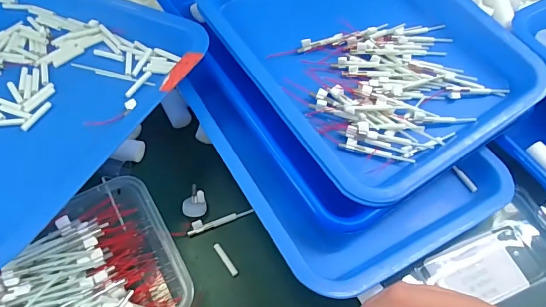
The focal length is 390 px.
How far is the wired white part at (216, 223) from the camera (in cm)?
34.3
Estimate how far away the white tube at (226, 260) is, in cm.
32.7
